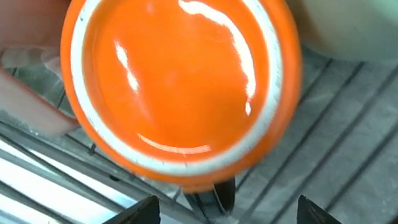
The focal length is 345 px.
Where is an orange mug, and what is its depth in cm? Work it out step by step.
Location: (181, 66)
Edge pixels: (63, 76), (301, 76)
Apparent size = 301 - 63 = 238 px
Actual size ~ 7.9 cm
Distance = focal length * actual size / apparent size = 345 * 7.9 / 238 = 11.5 cm
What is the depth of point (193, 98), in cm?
11.5
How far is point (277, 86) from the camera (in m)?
0.110
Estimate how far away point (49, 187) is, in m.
0.252
